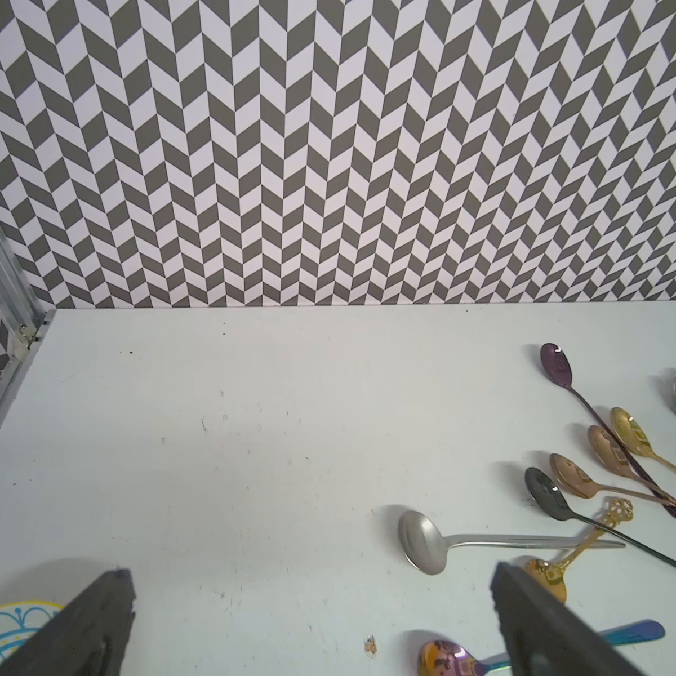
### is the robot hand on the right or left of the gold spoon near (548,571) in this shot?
left

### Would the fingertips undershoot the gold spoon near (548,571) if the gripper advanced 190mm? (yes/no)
No.

